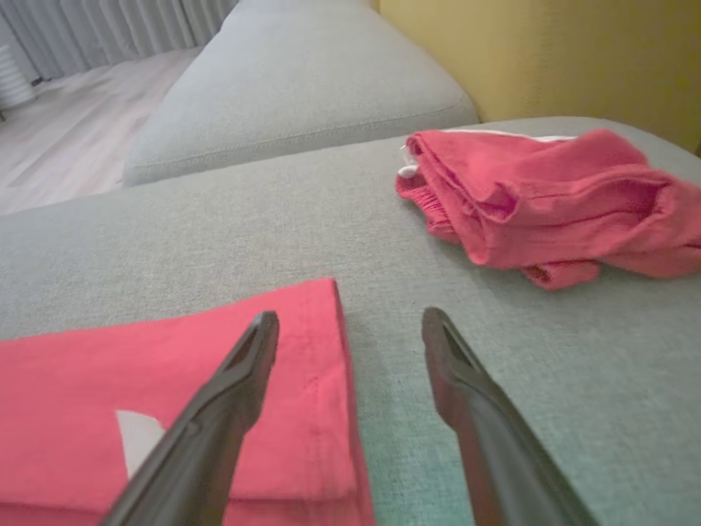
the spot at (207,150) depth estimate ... 20.1 inches
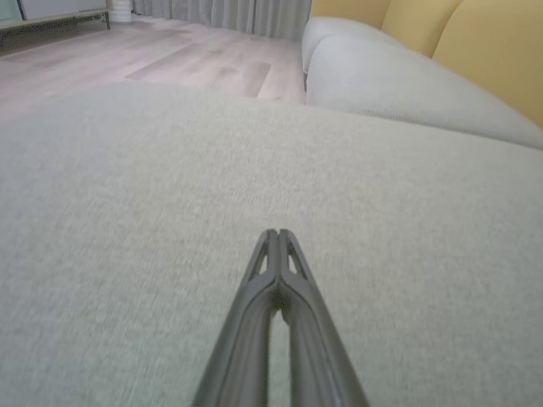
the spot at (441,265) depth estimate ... 7.5 inches
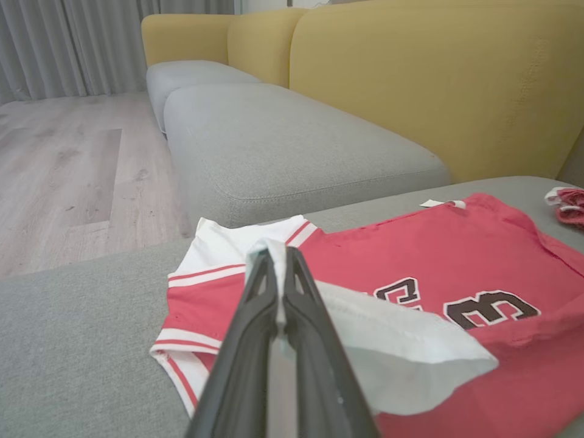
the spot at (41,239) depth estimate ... 35.6 inches
